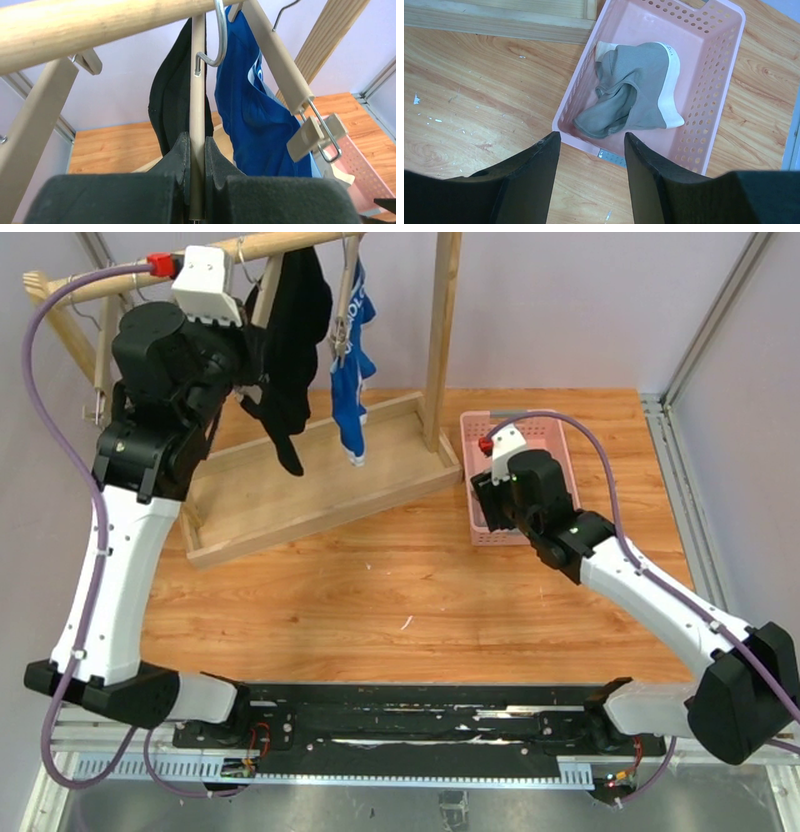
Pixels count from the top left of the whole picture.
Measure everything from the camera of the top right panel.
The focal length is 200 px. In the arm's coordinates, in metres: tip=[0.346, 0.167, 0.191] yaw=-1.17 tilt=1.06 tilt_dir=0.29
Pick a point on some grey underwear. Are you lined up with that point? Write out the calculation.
Grey underwear: pixel (632, 88)
Where the gripper would land if lowered vertically: (580, 141)
Gap right in the picture ~ 0.074 m
Gap up in the picture ~ 0.074 m
Picture right, in the arm's axes = (cos(yaw), sin(yaw)) = (cos(-1.17), sin(-1.17)) = (0.390, -0.921)
Picture up, in the arm's axes = (-sin(yaw), cos(yaw)) = (0.921, 0.390)
Move = gap right * picture right + gap up * picture up = 0.074 * (0.390, -0.921) + 0.074 * (0.921, 0.390) = (0.097, -0.039) m
Target = tip + move = (0.346, 0.167) + (0.097, -0.039) = (0.443, 0.128) m
Length of the move = sqrt(0.097**2 + (-0.039)**2) = 0.105 m
Lined up (within 0.02 m)? 0.105 >= 0.02, so no
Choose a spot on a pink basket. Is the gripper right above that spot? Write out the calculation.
Pink basket: pixel (712, 93)
Where the gripper would land if lowered vertically: (580, 141)
Gap right in the picture ~ 0.202 m
Gap up in the picture ~ 0.075 m
Picture right, in the arm's axes = (cos(yaw), sin(yaw)) = (cos(-1.17), sin(-1.17)) = (0.390, -0.921)
Picture up, in the arm's axes = (-sin(yaw), cos(yaw)) = (0.921, 0.390)
Move = gap right * picture right + gap up * picture up = 0.202 * (0.390, -0.921) + 0.075 * (0.921, 0.390) = (0.148, -0.157) m
Target = tip + move = (0.346, 0.167) + (0.148, -0.157) = (0.494, 0.010) m
Length of the move = sqrt(0.148**2 + (-0.157)**2) = 0.216 m
Lined up (within 0.02 m)? 0.216 >= 0.02, so no
